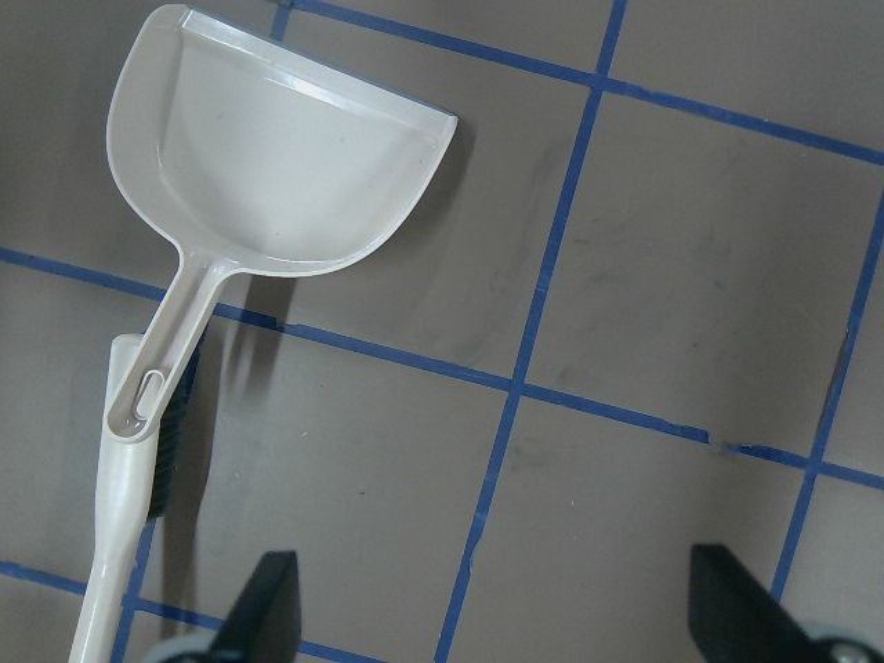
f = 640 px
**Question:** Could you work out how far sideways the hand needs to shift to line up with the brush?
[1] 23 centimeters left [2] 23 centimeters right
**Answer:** [1] 23 centimeters left

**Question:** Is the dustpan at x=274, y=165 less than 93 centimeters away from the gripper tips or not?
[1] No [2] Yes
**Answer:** [2] Yes

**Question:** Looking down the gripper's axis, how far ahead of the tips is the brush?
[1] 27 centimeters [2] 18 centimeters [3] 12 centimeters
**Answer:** [1] 27 centimeters

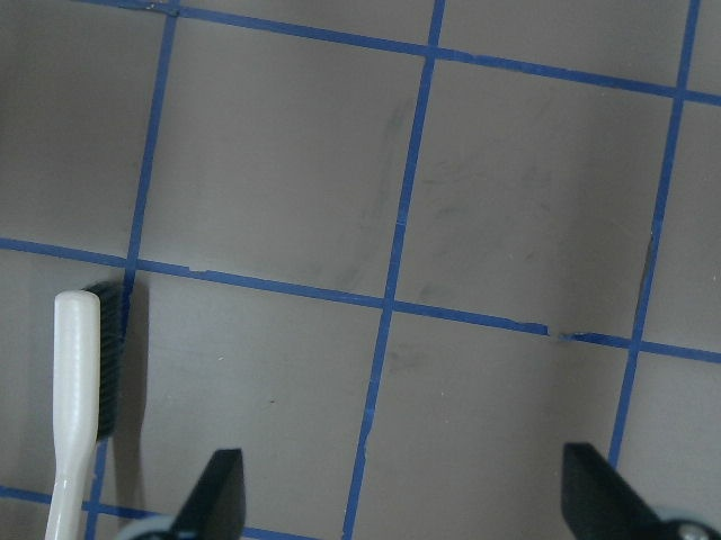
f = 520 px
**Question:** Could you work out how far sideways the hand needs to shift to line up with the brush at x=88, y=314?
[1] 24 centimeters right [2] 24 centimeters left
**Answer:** [2] 24 centimeters left

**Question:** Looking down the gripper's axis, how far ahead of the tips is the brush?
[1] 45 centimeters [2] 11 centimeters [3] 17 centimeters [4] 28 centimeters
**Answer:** [4] 28 centimeters

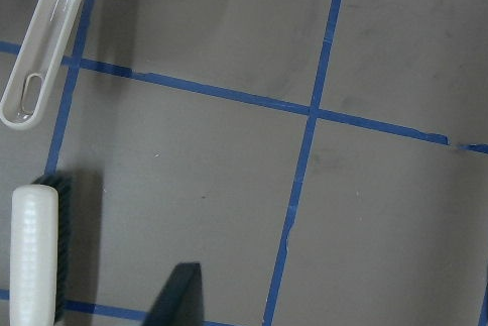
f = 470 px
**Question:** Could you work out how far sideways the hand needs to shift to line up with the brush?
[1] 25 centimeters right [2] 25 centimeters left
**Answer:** [2] 25 centimeters left

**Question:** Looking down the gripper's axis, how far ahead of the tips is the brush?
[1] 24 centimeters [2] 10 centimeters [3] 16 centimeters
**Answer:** [1] 24 centimeters

